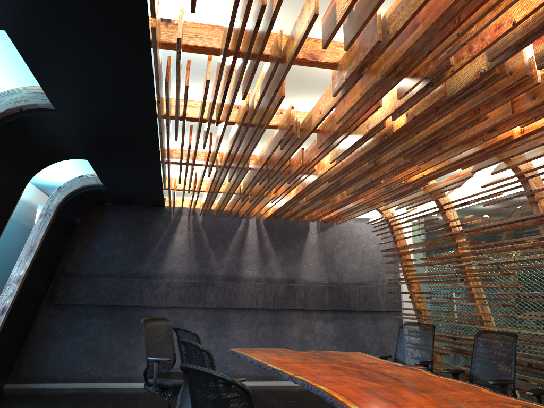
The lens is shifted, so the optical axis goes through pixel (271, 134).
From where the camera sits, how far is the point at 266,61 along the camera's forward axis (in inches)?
130

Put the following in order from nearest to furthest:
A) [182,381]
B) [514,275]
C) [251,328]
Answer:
[182,381], [514,275], [251,328]

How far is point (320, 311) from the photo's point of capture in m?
8.88

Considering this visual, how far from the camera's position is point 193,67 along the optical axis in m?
4.43

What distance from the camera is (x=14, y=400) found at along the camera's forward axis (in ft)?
22.0

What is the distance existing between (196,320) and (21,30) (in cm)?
683

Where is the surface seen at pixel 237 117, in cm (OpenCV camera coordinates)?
(-32, -16, 427)

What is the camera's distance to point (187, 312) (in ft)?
27.6

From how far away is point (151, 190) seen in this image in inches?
288

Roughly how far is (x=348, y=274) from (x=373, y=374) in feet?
15.1

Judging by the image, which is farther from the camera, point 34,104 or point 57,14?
point 34,104

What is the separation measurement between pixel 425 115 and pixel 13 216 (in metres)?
7.94

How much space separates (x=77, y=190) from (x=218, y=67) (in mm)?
5012

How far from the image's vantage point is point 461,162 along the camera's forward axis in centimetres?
492

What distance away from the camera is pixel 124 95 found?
3.77 m

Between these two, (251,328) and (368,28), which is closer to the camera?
(368,28)

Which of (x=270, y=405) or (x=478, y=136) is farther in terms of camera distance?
(x=270, y=405)

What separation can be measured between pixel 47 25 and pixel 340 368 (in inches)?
171

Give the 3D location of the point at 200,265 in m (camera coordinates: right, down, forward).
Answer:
(-1.33, 2.45, 8.70)

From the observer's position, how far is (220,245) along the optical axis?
29.2 ft

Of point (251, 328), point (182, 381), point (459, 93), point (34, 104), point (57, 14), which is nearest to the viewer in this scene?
point (57, 14)

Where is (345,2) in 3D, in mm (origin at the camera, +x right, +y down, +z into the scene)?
(374, -672, 2387)

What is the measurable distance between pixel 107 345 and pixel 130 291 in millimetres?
916
